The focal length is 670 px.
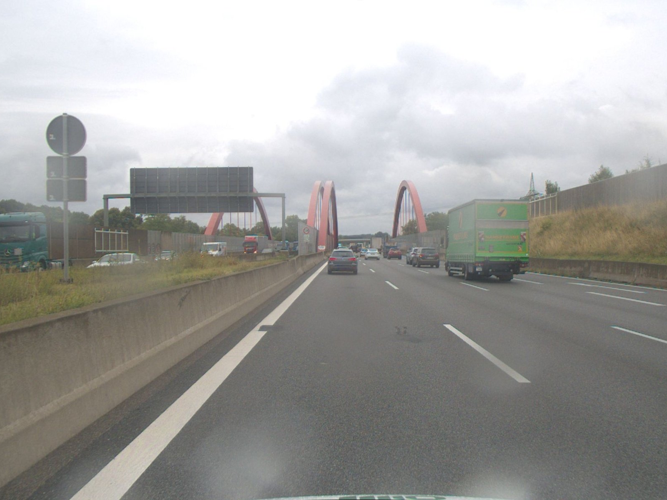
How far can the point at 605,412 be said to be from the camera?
634 cm

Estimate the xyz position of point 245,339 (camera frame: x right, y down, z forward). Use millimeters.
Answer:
(-1457, 1413, 11179)

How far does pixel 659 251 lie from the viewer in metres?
36.0

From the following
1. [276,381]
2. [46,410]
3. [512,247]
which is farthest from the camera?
[512,247]

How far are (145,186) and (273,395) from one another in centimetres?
7427

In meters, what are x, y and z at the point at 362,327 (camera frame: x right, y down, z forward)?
(0.57, 1.45, 13.22)

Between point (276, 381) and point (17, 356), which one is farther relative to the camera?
point (276, 381)

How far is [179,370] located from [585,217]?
2069 inches

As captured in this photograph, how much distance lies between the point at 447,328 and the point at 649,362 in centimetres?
427

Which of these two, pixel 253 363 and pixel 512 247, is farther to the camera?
pixel 512 247

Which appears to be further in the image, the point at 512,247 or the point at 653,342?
the point at 512,247

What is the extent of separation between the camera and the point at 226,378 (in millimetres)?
7956

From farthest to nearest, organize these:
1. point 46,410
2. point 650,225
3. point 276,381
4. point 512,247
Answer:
point 650,225 → point 512,247 → point 276,381 → point 46,410

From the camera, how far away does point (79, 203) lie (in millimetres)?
13197

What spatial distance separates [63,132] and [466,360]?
8.78m

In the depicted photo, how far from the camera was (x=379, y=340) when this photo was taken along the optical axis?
11.3 m

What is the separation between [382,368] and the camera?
28.6ft

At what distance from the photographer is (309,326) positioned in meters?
13.2

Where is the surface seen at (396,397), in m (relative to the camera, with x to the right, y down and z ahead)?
(0.65, 1.46, 6.97)

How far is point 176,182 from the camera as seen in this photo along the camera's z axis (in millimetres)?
77590

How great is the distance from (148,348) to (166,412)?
1.61 meters

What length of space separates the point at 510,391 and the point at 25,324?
15.8ft

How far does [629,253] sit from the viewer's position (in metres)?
39.8
